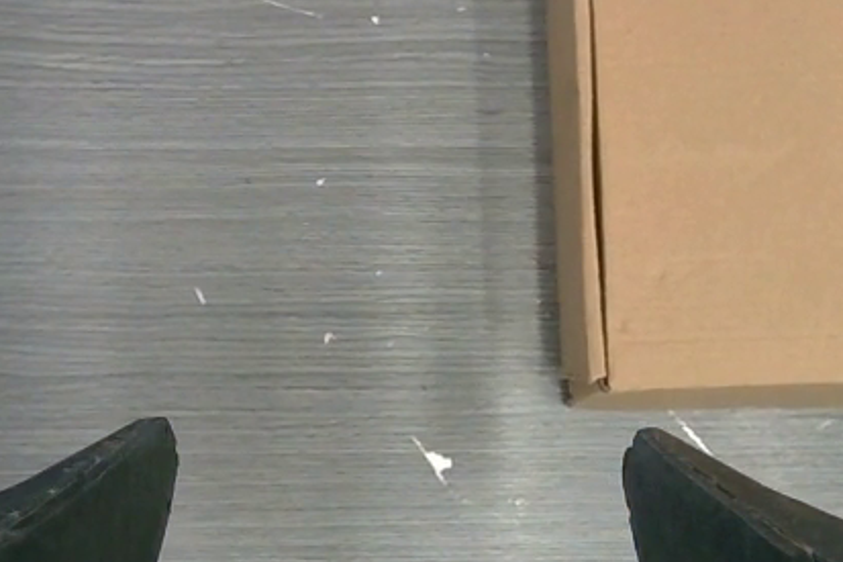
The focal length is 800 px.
<question>What's the along-axis gap between the gripper tips and the box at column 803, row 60, in m?</question>
<answer>about 0.167 m</answer>
<question>how far left or right do the fingers have to go to be in line with the box
Use m.</question>
<answer>right: 0.140 m</answer>
